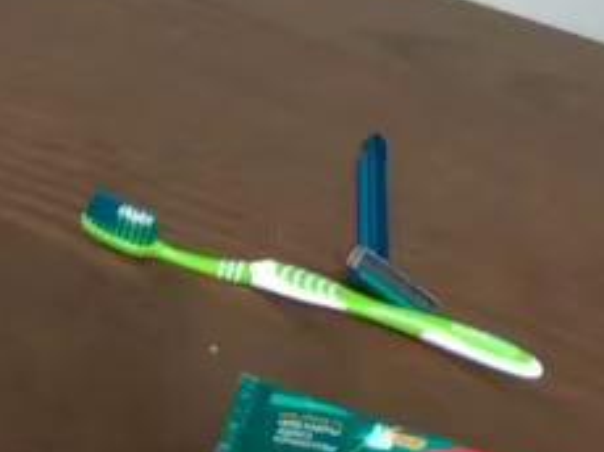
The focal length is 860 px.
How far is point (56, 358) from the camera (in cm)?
28.3
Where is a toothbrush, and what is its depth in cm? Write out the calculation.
Pixel: (119, 222)
Endpoints: (86, 212), (538, 378)
Span in the image = √((538 − 86)² + (378 − 212)²) = 482 px
Physical span ≈ 18.5 cm
Depth = focal length × physical span / span in the image = 860 × 18.5 / 482 = 33.0 cm
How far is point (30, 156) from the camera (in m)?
0.364
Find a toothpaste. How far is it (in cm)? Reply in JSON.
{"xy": [292, 437], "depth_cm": 26.8}
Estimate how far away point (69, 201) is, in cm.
34.7
